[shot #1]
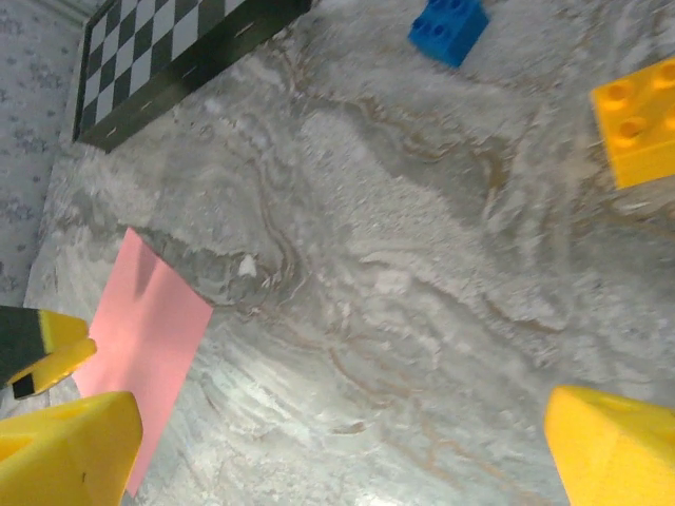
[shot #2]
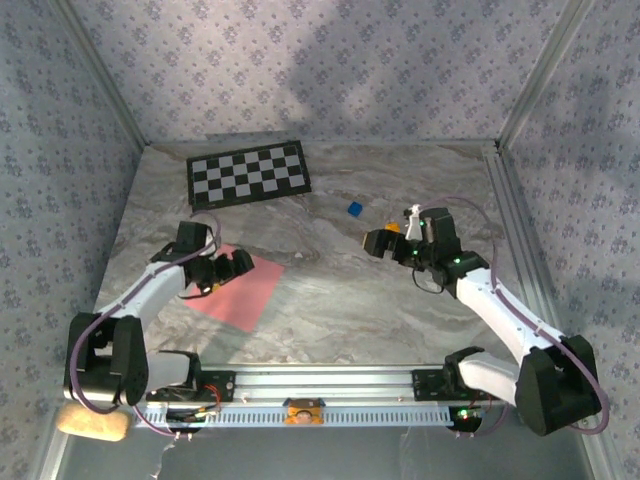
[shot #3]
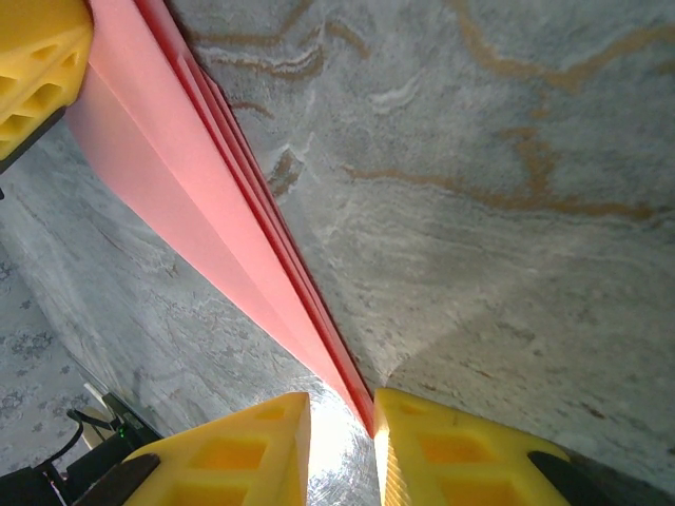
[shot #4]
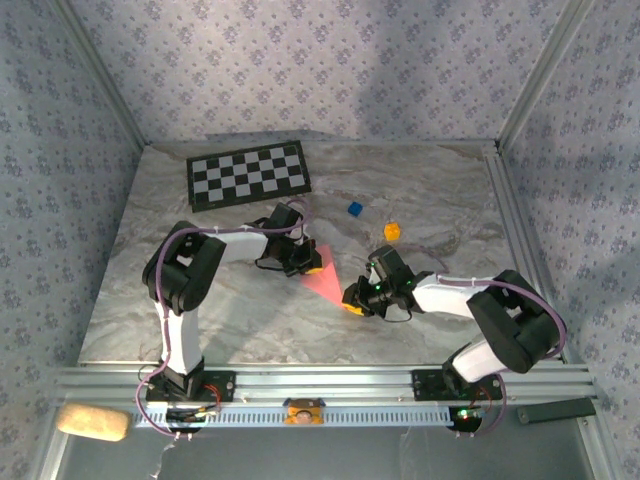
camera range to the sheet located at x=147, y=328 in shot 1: 41 cm
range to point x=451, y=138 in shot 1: 24 cm
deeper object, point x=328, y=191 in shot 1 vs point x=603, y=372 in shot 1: point x=328, y=191 in shot 1
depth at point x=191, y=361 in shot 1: 35 cm
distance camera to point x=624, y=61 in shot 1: 19 cm
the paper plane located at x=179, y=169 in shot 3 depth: 11 cm
